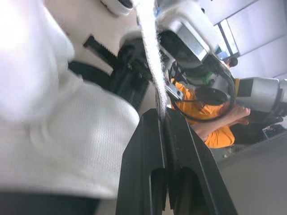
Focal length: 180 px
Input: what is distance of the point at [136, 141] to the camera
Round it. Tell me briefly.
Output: 0.07 metres from the camera.
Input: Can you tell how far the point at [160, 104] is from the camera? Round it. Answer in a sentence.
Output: It's roughly 0.08 metres from the lens.
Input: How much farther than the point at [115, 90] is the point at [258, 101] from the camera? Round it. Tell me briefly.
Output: Close to 0.15 metres.
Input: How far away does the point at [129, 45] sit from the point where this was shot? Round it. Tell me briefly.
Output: 0.18 metres or so.
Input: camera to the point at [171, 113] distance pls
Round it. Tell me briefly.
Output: Looks like 0.08 metres.
